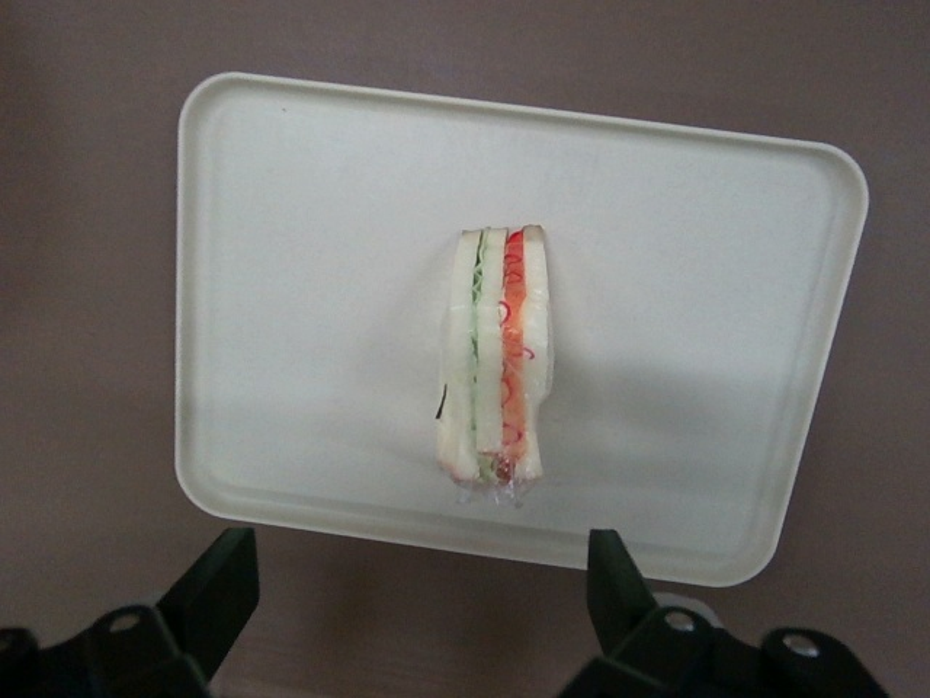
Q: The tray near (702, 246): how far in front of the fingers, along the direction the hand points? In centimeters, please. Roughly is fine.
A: Estimated 17 centimeters.
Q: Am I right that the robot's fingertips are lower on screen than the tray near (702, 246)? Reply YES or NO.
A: YES.
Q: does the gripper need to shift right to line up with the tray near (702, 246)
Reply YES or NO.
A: YES
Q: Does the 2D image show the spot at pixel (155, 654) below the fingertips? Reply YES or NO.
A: YES.
